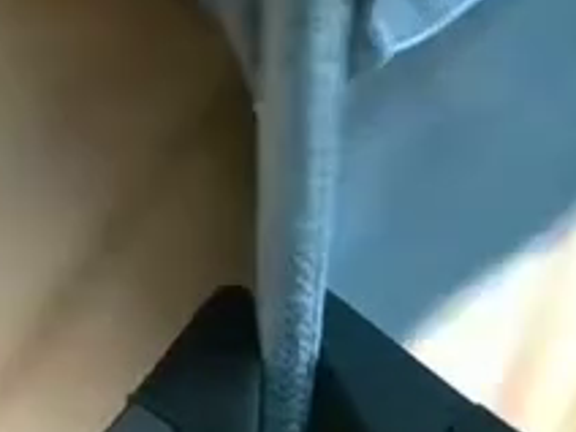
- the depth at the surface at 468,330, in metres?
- ~0.234m
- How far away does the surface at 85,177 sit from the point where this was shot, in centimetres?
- ~13.7cm
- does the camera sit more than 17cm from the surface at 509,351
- yes
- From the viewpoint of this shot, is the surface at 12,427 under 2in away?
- no
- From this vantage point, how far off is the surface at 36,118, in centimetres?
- ~12.9cm
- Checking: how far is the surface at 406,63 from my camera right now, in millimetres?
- ~183mm
